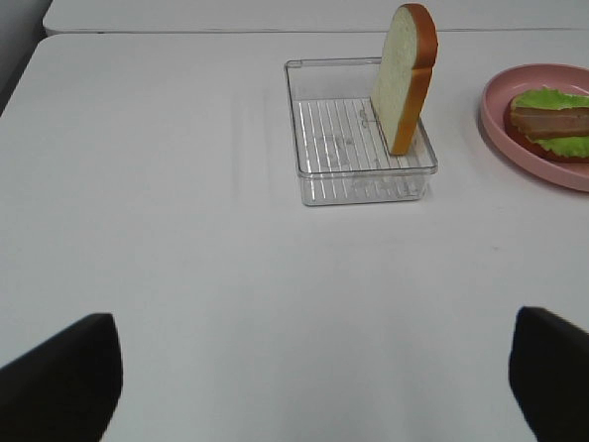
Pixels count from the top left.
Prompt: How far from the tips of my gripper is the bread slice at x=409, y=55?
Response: 0.400m

